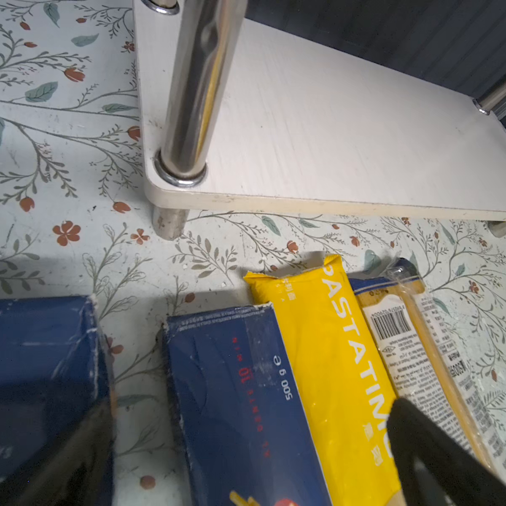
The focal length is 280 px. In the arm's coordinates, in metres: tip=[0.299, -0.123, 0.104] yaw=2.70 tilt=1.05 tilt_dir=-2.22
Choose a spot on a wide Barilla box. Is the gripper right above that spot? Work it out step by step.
Wide Barilla box: at (236, 406)
Where the gripper would land: (207, 424)
Gap right in the picture ≈ 0.015 m
Gap up in the picture ≈ 0.007 m
Picture right, in the arm's axes = (cos(yaw), sin(yaw)) = (cos(2.70), sin(2.70)) = (-0.904, 0.427)
Picture up, in the arm's axes = (-sin(yaw), cos(yaw)) = (-0.427, -0.904)
Move = gap right × picture right + gap up × picture up = 0.015 × (-0.904, 0.427) + 0.007 × (-0.427, -0.904) = (-0.017, 0.000) m
Target = tip + move = (0.299, -0.123) + (-0.017, 0.000) = (0.282, -0.123) m
Length of the move = √((-0.017)² + 0.000²) = 0.017 m
Lined up (within 0.02 m)? 0.017 < 0.02, so yes
